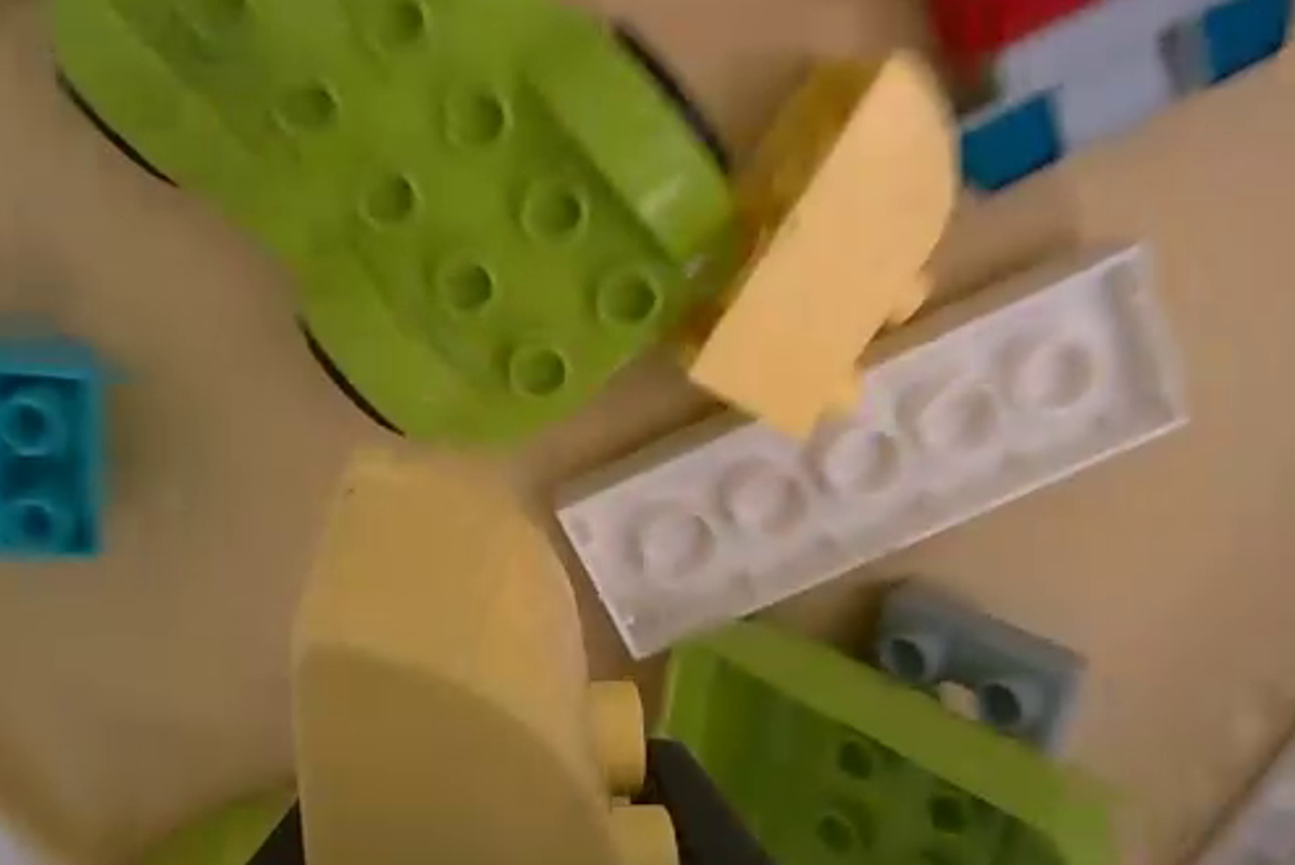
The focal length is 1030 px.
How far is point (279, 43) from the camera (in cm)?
13.2
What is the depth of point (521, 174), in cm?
13.7
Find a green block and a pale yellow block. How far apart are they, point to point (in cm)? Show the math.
Green block: pixel (298, 3), depth ≈ 13.0 cm
Pale yellow block: pixel (852, 174), depth ≈ 13.2 cm
Offset in the image plane ≈ 7.4 cm
Depth offset = 13.2 - 13.0 = 0.2 cm
Straight-line distance = √(offset in the image plane² + depth offset²) = √(7.4² + 0.2²) = 7.4 cm
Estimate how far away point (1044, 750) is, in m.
0.167
